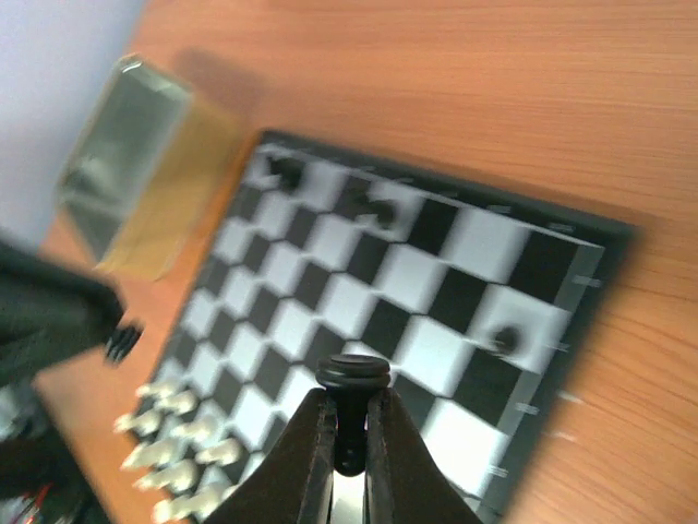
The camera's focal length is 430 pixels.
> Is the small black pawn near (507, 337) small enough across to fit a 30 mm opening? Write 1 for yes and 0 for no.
1
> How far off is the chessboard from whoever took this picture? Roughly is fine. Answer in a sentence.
The camera is separated from the chessboard by 221 mm.
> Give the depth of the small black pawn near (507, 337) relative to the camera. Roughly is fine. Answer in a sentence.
In this image, the depth of the small black pawn near (507, 337) is roughly 202 mm.
